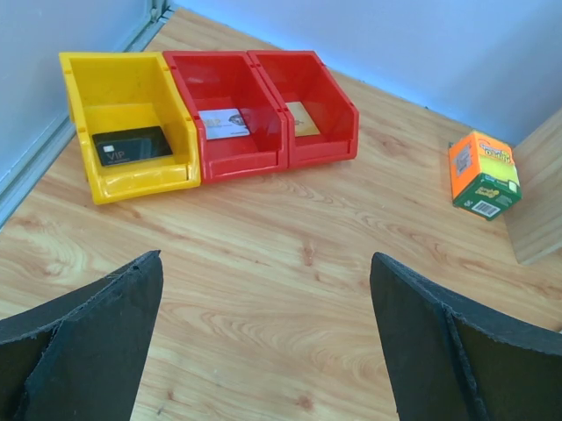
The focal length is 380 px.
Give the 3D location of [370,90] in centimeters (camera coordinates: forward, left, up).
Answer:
(73.3, -17.0, 22.9)

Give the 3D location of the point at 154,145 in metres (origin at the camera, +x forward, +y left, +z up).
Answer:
(0.489, 0.164, 0.085)

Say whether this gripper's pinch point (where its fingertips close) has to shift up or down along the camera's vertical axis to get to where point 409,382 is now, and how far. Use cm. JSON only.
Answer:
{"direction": "down", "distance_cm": 3.0}

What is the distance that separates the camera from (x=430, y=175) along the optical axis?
0.645 metres

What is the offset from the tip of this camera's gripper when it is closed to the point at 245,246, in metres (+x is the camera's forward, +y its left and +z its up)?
(0.304, 0.037, -0.025)

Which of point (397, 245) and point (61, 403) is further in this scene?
point (397, 245)

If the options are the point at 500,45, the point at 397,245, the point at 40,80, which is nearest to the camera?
the point at 40,80

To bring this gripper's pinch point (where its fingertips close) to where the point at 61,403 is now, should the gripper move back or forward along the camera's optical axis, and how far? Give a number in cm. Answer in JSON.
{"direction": "back", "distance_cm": 7.5}

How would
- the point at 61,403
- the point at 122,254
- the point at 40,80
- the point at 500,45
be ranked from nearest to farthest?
the point at 61,403 < the point at 122,254 < the point at 40,80 < the point at 500,45

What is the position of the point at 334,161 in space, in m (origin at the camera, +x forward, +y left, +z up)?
(0.554, -0.076, 0.071)

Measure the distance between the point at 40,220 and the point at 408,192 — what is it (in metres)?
0.504

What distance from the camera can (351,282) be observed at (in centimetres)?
47.3

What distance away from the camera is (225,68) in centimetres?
54.2

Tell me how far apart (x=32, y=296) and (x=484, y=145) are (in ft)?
2.150

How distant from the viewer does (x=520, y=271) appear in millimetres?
582

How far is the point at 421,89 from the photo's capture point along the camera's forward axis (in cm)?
76.0

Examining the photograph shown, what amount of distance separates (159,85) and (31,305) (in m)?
0.296

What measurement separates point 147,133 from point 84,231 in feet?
0.530

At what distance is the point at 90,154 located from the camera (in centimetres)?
37.5

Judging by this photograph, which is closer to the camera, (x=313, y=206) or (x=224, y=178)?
(x=224, y=178)

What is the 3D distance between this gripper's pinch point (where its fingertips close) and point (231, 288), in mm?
282

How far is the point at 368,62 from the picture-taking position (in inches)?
29.18

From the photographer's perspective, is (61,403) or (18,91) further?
(18,91)

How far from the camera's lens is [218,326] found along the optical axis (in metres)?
0.389

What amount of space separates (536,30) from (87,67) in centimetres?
69.7

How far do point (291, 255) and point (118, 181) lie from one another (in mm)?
215

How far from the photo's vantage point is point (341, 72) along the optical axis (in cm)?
76.6
